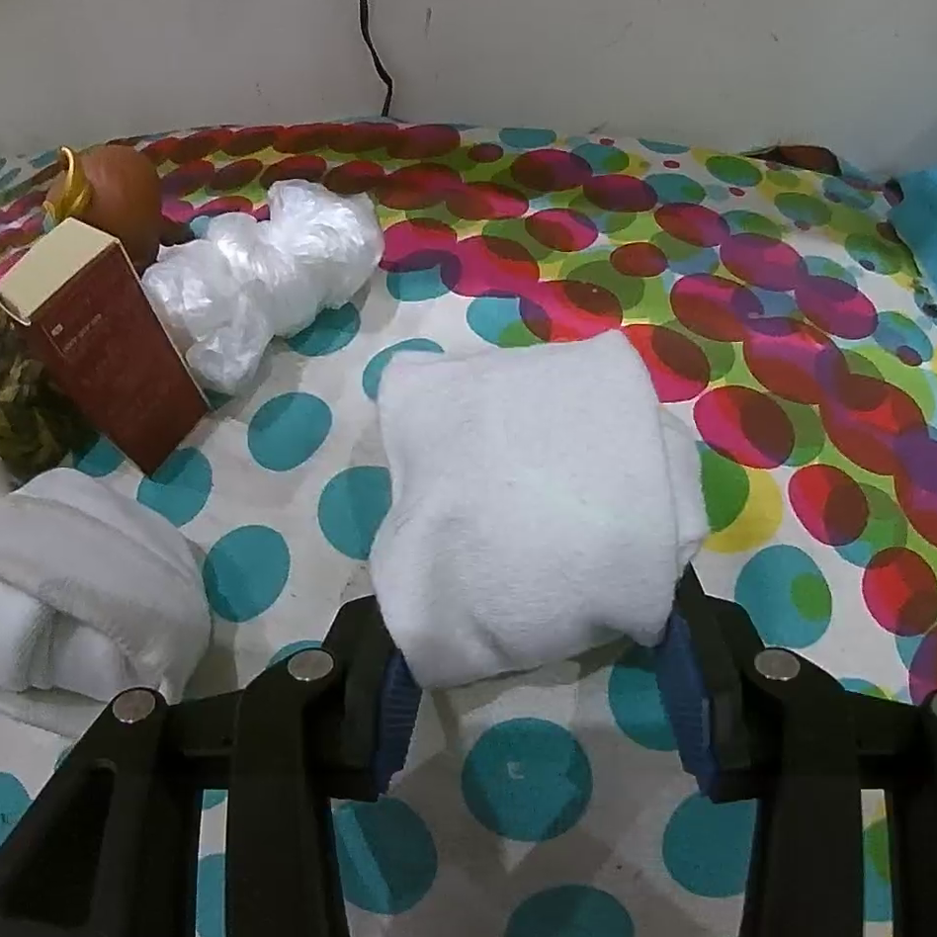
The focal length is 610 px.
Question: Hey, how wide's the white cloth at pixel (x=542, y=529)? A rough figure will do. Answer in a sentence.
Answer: A gripper closing on the white cloth at pixel (x=542, y=529) needs an opening of about 5 cm.

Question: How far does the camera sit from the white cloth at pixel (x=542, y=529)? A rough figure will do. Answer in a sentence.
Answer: In camera coordinates, the white cloth at pixel (x=542, y=529) has a depth of 9 cm.

